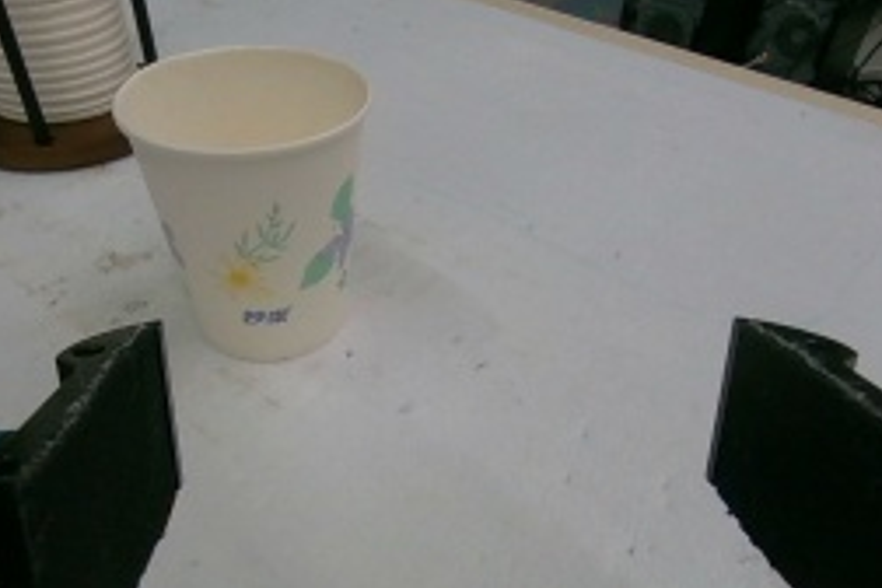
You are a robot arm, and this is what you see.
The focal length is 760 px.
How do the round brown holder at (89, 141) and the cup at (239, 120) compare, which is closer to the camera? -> cup
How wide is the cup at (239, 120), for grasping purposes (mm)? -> 58
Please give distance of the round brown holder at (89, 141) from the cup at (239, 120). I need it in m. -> 0.134
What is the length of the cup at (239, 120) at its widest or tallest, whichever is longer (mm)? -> 96
